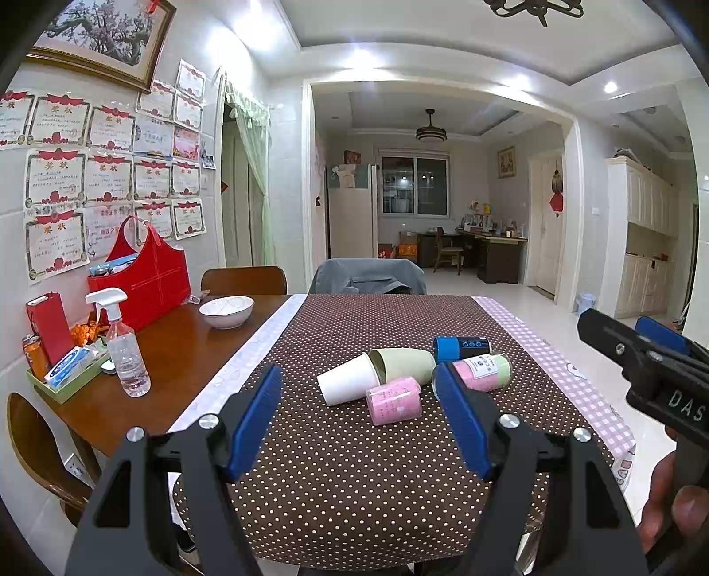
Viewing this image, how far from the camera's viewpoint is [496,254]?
12.069ft

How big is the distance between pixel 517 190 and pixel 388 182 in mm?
2422

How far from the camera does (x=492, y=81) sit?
6.279 ft

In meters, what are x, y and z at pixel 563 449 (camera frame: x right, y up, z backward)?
(0.066, -0.048, -0.058)

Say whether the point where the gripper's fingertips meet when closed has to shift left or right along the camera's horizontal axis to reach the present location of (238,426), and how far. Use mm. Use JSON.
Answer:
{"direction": "left", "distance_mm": 37}

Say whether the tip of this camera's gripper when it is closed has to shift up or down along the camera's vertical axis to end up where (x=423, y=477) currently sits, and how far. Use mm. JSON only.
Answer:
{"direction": "down", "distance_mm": 185}

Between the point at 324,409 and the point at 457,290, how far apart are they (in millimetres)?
3337

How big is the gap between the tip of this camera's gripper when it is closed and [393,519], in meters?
0.220

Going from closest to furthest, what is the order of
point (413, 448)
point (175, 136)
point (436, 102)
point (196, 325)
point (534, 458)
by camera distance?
point (534, 458) < point (413, 448) < point (196, 325) < point (175, 136) < point (436, 102)

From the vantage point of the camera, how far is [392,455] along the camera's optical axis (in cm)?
30.9

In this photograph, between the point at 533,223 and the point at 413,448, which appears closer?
the point at 413,448

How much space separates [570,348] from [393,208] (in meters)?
4.064

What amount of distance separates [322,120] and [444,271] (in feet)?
10.337

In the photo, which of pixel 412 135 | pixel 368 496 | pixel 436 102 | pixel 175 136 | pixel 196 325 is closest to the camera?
pixel 368 496

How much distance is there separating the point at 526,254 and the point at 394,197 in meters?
2.663

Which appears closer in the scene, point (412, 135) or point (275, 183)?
point (275, 183)

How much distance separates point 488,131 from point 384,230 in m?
2.783

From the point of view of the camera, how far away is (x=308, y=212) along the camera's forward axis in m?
2.476

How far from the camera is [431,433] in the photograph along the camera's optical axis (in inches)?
13.72

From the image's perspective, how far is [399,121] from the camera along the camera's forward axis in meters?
3.922

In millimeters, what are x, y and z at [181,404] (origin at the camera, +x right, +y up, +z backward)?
(-311, -190, -384)

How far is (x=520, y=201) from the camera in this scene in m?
3.675

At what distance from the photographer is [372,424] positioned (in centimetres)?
37.1

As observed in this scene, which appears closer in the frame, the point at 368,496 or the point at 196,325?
the point at 368,496

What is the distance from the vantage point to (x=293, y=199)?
2417 millimetres

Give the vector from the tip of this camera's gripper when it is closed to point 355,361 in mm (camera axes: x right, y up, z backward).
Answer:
(-3, -66, -292)

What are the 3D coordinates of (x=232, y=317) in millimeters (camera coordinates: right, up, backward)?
(-337, -55, -682)
